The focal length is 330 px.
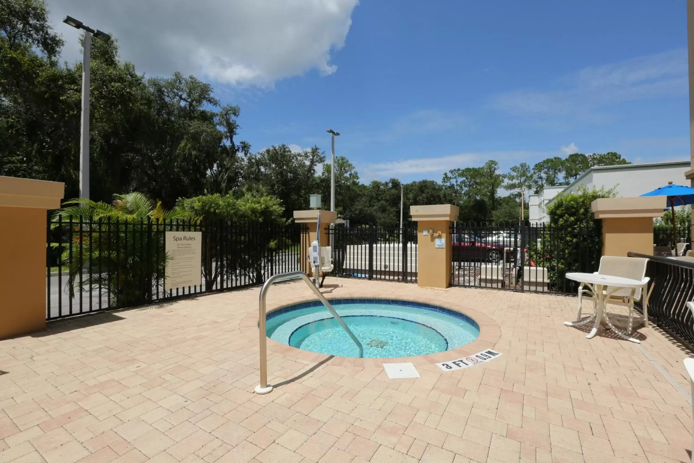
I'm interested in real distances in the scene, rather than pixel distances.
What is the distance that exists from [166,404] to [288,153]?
1160 inches

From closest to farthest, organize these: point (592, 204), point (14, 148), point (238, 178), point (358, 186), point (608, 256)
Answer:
point (608, 256), point (592, 204), point (14, 148), point (238, 178), point (358, 186)

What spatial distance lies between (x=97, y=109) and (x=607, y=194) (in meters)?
22.3

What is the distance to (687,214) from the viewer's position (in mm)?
15773

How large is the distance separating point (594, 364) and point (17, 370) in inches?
261

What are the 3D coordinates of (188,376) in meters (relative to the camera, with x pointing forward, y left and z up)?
(3.58, 1.71, -1.56)

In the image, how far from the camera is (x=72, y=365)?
3840 mm

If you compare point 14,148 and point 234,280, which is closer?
point 234,280

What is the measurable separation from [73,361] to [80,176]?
25.5 ft

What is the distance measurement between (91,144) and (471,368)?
24565 millimetres

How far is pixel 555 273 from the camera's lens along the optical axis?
8.60m

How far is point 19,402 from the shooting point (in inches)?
119

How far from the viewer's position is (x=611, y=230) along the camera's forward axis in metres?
7.32

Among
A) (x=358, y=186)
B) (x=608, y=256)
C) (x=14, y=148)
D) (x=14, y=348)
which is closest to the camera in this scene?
(x=14, y=348)

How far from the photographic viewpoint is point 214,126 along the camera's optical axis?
2741 cm

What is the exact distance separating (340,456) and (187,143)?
2726cm

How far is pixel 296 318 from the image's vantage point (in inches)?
277

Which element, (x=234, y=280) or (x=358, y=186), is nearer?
(x=234, y=280)

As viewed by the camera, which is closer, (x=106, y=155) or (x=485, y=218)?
(x=106, y=155)

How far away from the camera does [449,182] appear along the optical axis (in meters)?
63.8

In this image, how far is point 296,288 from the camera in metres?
9.03

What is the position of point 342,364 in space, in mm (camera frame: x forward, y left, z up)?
(3904, 48, -1569)

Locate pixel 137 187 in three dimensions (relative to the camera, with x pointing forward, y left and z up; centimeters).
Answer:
(2481, 1567, 329)
